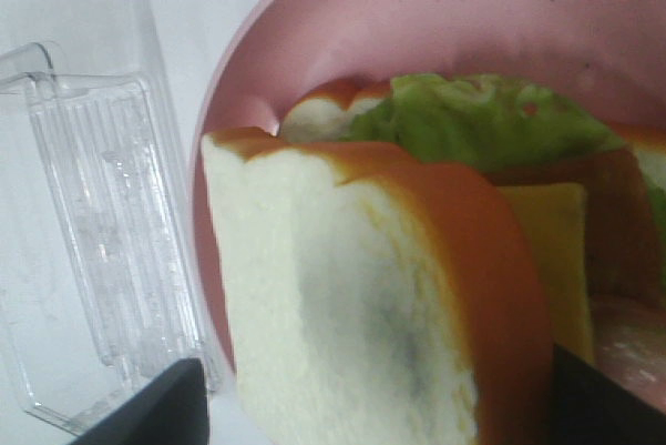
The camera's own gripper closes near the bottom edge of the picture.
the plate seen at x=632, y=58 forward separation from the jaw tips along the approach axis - 5.1 cm.
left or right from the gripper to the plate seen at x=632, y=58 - Right.
